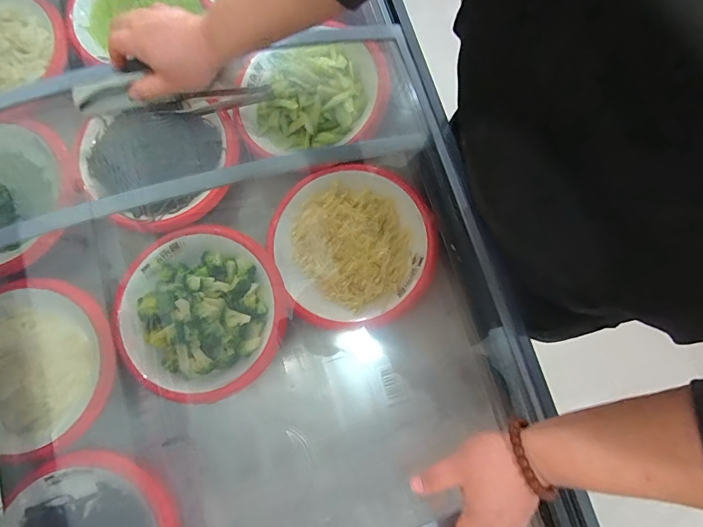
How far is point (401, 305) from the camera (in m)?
0.686
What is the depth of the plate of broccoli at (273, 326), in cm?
69.9
